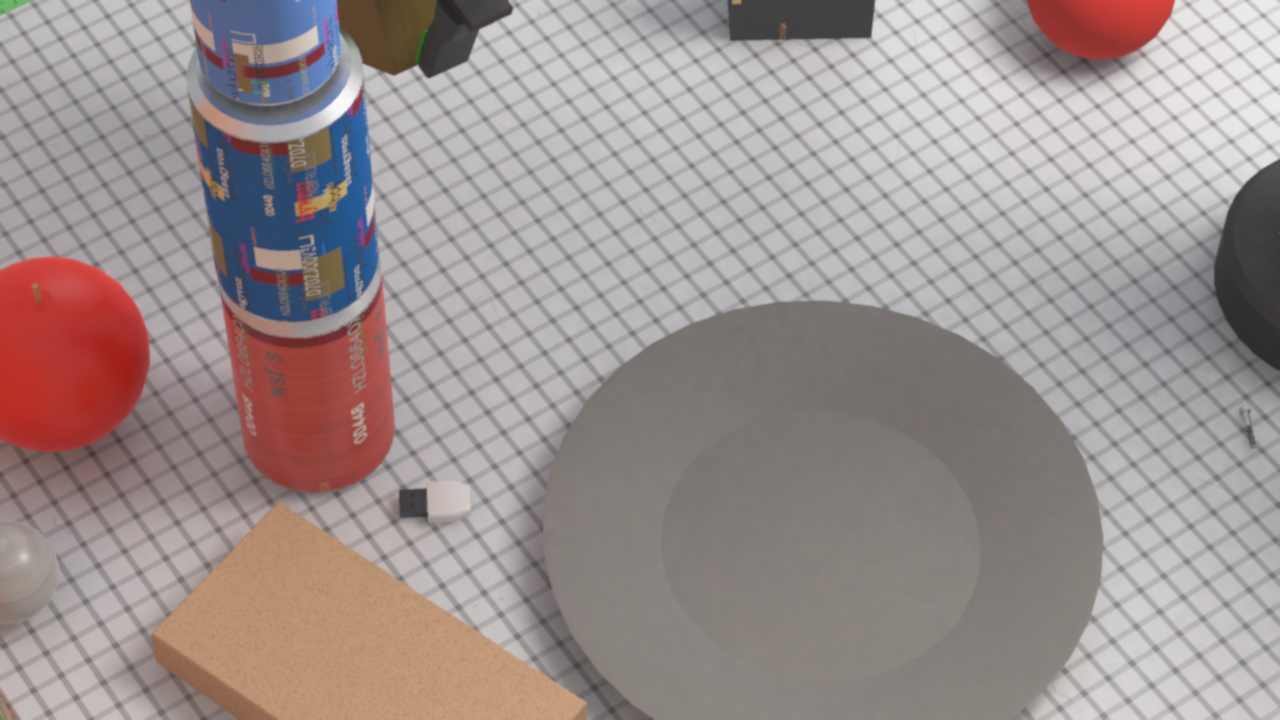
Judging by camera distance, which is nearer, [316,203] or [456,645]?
[316,203]

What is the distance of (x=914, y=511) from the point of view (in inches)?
54.72

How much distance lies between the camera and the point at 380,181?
149.6 cm

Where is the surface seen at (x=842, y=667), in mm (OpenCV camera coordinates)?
(84, 127, 1345)

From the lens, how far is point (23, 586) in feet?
4.36

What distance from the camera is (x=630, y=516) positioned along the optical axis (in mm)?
1381

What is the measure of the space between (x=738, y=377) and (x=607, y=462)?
74mm

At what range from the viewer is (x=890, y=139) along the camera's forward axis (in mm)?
1515

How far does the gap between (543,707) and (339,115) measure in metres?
0.26

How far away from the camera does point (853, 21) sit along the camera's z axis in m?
1.54

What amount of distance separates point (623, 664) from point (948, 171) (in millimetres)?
312

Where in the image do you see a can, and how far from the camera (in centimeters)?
[289,194], 122.6 centimeters

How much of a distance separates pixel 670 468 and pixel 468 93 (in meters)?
0.23

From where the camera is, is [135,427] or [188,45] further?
[188,45]

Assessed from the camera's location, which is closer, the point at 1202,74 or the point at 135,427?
the point at 135,427

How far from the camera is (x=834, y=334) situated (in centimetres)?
143.1

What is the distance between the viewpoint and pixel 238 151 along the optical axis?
120.8 centimetres

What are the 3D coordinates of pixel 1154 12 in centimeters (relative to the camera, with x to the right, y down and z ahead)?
(23.8, -16.1, 150.6)

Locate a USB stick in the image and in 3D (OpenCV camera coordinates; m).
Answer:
[436,502], at (-0.087, 0.061, 1.385)
